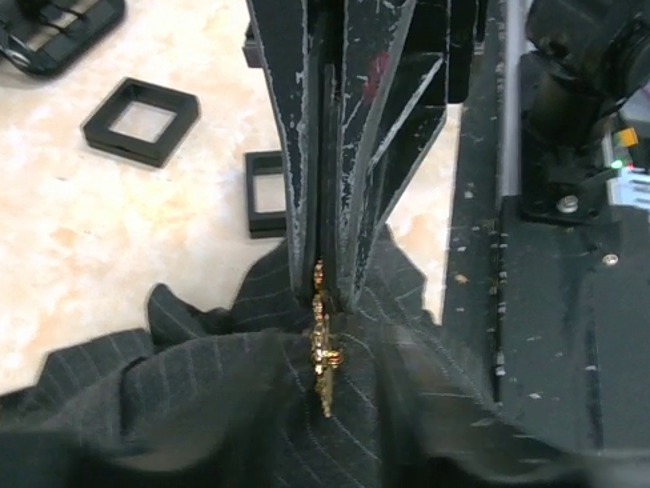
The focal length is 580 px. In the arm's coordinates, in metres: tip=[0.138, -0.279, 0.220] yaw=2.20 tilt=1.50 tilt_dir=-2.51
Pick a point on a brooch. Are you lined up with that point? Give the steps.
Brooch: pixel (325, 352)
Spot straight below the gripper: (335, 340)
Gap right in the picture ≈ -0.003 m
Gap up in the picture ≈ -0.004 m
Picture right, in the arm's axes = (cos(yaw), sin(yaw)) = (cos(2.20), sin(2.20)) = (-0.589, 0.808)
Picture up, in the arm's axes = (-sin(yaw), cos(yaw)) = (-0.808, -0.589)
Move = gap right * picture right + gap up * picture up = -0.003 * (-0.589, 0.808) + (-0.004) * (-0.808, -0.589) = (0.005, 0.000) m
New position = tip + move = (0.138, -0.279) + (0.005, 0.000) = (0.143, -0.279) m
Length of the move = sqrt(0.005^2 + 0.000^2) = 0.005 m
Lined up (within 0.02 m)? 0.005 < 0.02, so yes
